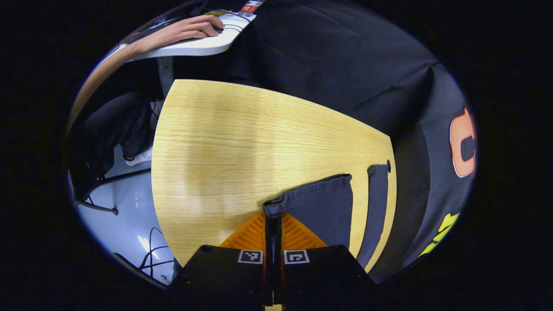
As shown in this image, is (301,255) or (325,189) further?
(325,189)

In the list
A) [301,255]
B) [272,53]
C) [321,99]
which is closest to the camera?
[301,255]

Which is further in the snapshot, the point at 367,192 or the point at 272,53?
the point at 272,53

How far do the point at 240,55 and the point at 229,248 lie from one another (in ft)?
2.647

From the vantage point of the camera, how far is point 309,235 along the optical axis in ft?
0.297

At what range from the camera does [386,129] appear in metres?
0.470

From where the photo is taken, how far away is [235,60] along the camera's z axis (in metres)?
0.534

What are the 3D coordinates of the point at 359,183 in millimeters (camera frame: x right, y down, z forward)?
(177, 62, 249)

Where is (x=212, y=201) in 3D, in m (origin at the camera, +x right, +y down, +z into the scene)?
(-0.064, 0.050, 0.123)

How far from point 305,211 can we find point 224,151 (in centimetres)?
13.1

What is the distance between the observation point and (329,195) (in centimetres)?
19.0

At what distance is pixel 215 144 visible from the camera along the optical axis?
137 millimetres

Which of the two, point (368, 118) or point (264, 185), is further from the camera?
point (368, 118)

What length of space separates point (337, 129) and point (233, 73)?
702 millimetres

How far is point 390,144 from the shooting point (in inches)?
16.76

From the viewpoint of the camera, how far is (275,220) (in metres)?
0.127

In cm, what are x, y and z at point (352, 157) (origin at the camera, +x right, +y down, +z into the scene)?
(15.8, 0.1, 25.1)

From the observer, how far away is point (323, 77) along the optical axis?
50.0cm

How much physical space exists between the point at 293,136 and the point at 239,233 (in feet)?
0.493

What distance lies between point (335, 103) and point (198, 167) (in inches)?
27.67

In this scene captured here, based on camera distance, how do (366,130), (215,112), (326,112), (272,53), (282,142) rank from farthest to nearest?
(272,53)
(366,130)
(326,112)
(282,142)
(215,112)

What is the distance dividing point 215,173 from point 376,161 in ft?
1.277

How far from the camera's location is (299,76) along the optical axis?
1.766 ft
